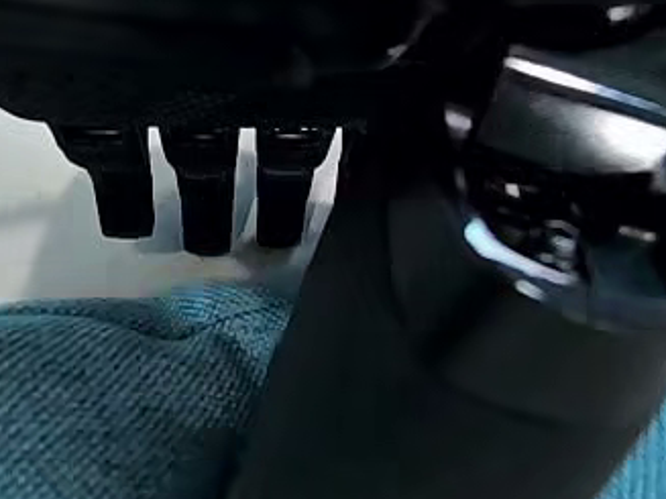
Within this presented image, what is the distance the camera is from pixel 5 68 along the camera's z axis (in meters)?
0.062

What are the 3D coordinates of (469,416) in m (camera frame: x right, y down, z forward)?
(0.013, 0.016, 0.064)

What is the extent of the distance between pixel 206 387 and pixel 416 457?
0.122 ft

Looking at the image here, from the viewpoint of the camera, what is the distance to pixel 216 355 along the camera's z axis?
0.320 ft

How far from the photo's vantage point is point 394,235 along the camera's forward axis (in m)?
0.061

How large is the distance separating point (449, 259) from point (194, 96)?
35mm

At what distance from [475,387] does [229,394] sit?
0.045 meters

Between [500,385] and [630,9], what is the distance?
38 millimetres

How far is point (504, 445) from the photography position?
0.066m

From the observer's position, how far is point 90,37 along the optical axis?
0.180 ft

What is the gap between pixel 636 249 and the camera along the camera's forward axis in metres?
0.064

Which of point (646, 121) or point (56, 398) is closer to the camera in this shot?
point (646, 121)

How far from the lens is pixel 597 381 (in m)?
0.060

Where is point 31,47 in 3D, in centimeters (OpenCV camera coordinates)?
(-2.9, -2.0, 5.7)

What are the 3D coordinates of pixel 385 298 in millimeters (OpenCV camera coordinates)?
(5, 5, 63)

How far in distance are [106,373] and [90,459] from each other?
0.012 m

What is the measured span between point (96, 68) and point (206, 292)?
0.207 feet

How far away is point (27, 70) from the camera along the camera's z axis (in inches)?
2.48

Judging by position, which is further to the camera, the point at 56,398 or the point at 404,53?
the point at 56,398

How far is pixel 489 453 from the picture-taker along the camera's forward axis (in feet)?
0.219
